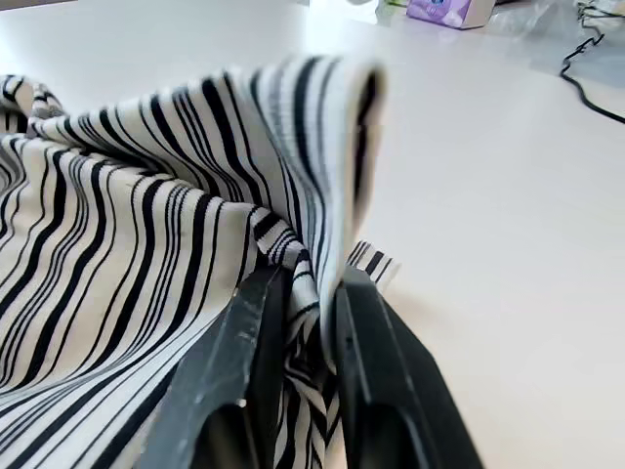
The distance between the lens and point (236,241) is 103 millimeters.
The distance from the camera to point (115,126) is 103 millimeters.
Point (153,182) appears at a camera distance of 107 millimeters.
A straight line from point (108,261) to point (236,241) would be 54 millimeters long.
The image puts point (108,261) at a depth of 115 millimeters.
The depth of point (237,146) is 91 millimeters.
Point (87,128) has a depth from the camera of 109 millimeters.
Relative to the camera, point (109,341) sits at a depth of 103 millimeters.
